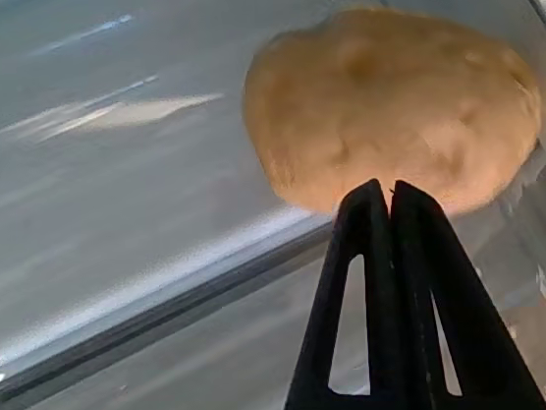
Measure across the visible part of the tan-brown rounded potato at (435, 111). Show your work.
Real size ≈ 8.4 cm
Opposite edges: (243, 109), (540, 113)
Size in the image = √((540 - 243)² + (113 - 109)²) = 297 px
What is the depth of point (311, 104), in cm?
16.2
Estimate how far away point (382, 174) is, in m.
0.163
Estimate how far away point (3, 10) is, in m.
0.219
